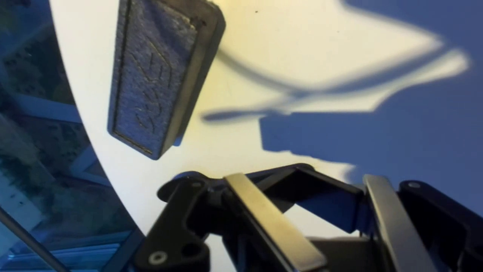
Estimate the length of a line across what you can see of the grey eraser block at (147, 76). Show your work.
Real span: about 5.9 cm
Endpoints: (113, 73), (203, 82)
Span in pixels = sqrt((203 - 113)^2 + (82 - 73)^2) = 90 px
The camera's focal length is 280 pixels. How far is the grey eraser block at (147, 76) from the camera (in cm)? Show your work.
Depth = focal length * real span / span in pixels = 280 * 5.9 / 90 = 18.4 cm
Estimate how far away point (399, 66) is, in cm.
14.9
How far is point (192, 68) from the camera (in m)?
0.168
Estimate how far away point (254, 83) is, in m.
0.185
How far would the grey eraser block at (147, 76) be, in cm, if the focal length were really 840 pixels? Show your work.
Depth = focal length * real span / span in pixels = 840 * 5.9 / 90 = 55.1 cm
